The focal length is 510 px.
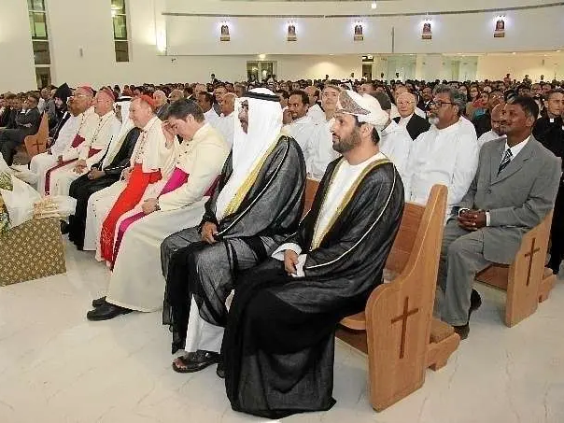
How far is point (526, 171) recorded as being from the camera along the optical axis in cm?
319

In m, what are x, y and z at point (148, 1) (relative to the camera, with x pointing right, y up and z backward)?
(-4.70, 7.42, -17.89)

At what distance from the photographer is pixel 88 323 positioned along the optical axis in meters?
3.41

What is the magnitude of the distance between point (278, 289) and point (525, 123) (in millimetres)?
2001

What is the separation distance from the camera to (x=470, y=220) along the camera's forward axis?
3224mm

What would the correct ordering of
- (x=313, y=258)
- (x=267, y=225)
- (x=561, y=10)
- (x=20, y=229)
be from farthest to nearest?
(x=561, y=10) > (x=20, y=229) > (x=267, y=225) > (x=313, y=258)

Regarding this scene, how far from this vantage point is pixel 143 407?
2531mm

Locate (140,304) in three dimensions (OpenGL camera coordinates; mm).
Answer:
(-980, -646, -3506)

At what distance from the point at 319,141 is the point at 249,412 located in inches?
127

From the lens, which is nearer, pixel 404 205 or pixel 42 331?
pixel 404 205

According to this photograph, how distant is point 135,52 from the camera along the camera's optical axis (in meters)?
18.2

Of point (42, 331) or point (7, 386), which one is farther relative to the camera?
point (42, 331)

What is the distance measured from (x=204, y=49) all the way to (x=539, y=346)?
1877 centimetres

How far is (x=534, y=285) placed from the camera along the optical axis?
342 centimetres

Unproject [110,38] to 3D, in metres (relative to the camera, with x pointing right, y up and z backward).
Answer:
(-5.88, 5.92, -17.34)

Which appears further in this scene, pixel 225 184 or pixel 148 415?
pixel 225 184

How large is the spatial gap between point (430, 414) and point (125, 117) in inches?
156

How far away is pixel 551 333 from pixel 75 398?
2.84 m

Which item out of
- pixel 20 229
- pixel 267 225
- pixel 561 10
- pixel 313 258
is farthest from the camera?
pixel 561 10

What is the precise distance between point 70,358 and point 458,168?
9.10 ft

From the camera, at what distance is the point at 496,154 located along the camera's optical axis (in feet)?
11.2

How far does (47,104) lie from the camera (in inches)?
432

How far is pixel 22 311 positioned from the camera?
3.57 m
